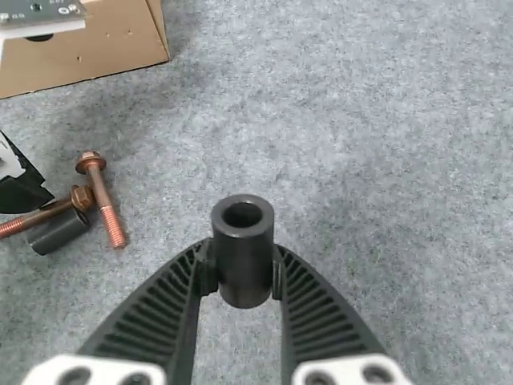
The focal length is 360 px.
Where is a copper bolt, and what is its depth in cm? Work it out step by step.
Pixel: (91, 164)
Edge pixels: (84, 153), (122, 231)
Size in the image = sqrt((122 - 84)^2 + (231 - 153)^2) = 87 px
Real size ≈ 6.3 cm
Distance from the camera = focal length * real size / size in the image = 360 * 6.3 / 87 = 26.1 cm
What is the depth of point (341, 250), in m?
0.236
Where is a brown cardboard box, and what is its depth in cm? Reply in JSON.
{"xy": [122, 38], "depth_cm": 27.8}
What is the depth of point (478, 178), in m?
0.252
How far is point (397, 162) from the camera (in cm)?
26.0
